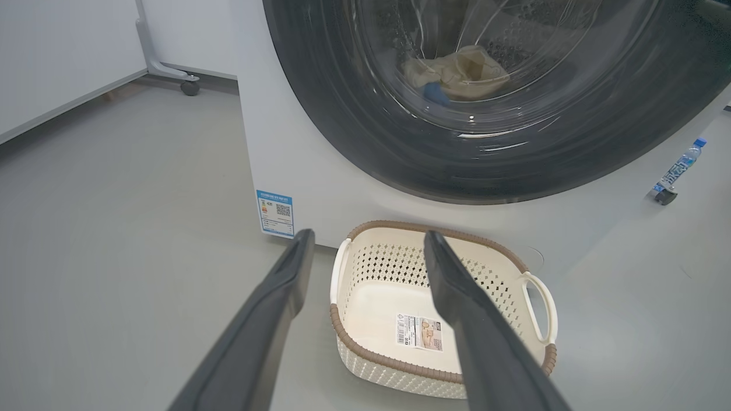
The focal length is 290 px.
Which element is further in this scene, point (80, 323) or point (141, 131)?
point (141, 131)

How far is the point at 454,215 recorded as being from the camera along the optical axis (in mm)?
453

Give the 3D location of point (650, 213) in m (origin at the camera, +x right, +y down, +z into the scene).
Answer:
(0.852, 0.025, 0.817)

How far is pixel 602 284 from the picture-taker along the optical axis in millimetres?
601

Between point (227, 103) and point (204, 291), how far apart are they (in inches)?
29.73

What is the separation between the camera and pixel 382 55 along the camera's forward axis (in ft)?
1.101

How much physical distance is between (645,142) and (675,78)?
67 millimetres

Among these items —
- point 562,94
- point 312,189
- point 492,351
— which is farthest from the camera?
point 312,189

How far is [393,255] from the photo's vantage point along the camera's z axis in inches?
19.70

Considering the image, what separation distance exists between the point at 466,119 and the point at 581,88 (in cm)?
13.1

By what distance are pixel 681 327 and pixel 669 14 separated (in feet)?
2.070

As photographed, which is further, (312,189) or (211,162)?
(211,162)

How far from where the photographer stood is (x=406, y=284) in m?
0.528

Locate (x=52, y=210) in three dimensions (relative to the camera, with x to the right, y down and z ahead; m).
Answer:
(-0.660, 0.012, 0.575)

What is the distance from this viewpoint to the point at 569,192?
390 mm

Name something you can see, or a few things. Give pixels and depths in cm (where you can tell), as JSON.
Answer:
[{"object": "blue sticker", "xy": [275, 213], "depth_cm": 51.7}, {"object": "washing machine door", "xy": [357, 110], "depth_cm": 34.4}, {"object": "white washing machine", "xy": [298, 169], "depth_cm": 44.2}, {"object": "cream clothes", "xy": [456, 73], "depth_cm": 39.2}, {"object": "water bottle", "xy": [678, 169]}, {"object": "basket", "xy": [398, 266], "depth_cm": 51.2}]

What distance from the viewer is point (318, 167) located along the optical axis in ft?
1.418

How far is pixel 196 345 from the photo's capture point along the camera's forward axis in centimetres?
42.2
